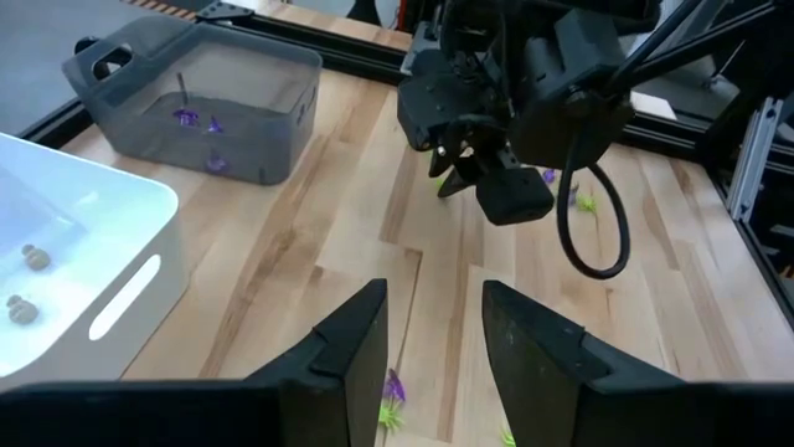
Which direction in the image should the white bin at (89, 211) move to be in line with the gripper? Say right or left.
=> Right
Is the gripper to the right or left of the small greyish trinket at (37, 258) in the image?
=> Right
